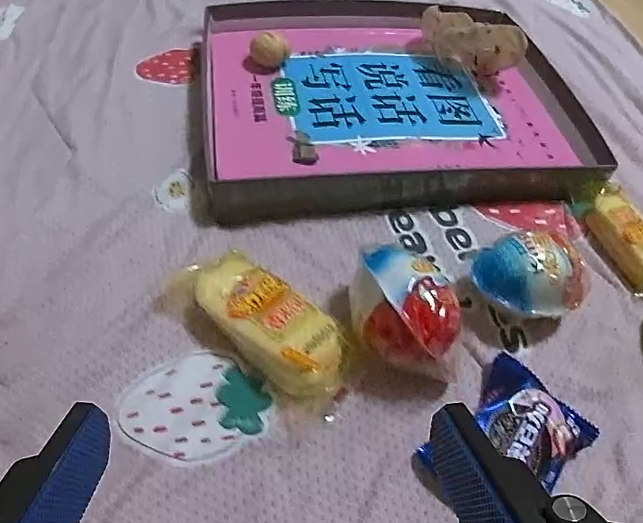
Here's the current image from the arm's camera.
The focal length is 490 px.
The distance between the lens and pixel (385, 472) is 21.3 cm.
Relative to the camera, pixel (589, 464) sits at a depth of 21.4 cm.
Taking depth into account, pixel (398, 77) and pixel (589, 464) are 32.7 cm apart.
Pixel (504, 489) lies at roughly 8.1 cm from the camera.
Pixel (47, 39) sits 39.8 cm from the camera.
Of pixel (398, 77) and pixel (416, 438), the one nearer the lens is pixel (416, 438).
